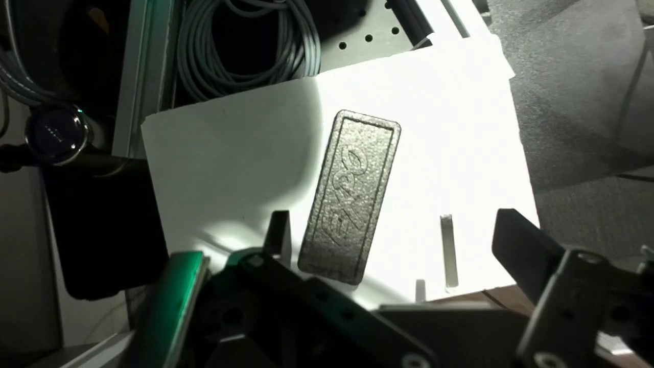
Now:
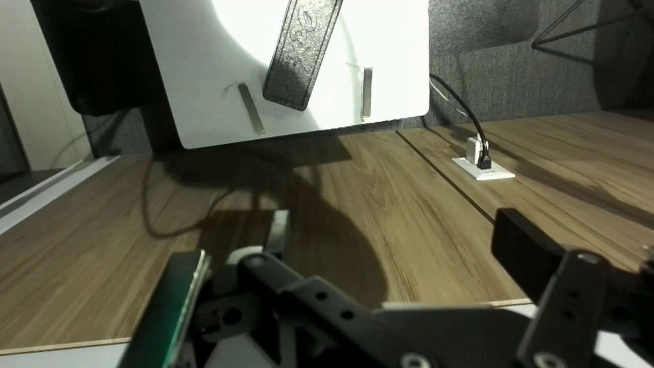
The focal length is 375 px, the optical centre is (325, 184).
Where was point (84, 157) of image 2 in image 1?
[119, 329]
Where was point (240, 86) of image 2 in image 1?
hidden
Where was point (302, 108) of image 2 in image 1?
[356, 281]
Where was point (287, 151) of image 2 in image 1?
hidden
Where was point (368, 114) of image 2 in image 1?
[454, 282]
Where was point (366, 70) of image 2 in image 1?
[443, 220]
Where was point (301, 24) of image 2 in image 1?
[346, 167]
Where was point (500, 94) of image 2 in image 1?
[589, 230]
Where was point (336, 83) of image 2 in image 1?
[402, 241]
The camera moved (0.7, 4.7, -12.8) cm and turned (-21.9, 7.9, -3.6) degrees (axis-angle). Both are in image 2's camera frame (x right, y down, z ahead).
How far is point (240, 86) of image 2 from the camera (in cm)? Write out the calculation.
Match in image 1: hidden, so can't triangulate
Depth by eye ≈ 43.0 cm
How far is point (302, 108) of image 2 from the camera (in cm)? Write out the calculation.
Match in image 1: (356, 281)
Lens distortion: small
Corrected for the turn = (356, 281) rotated by (21.9, -7.9, 3.6) degrees = (302, 135)
Parallax in y = 135 - 108 = 27 px
Pixels from centre = 135 - 184 = -49 px
Depth = (focal length · move down - pixels from centre · move ahead) / parallax = (375 · 4.7 - (-49) · (-12.8)) / 27 = (1762.5 - 627.2) / 27 = 1135.3 / 27 = 42.0 cm
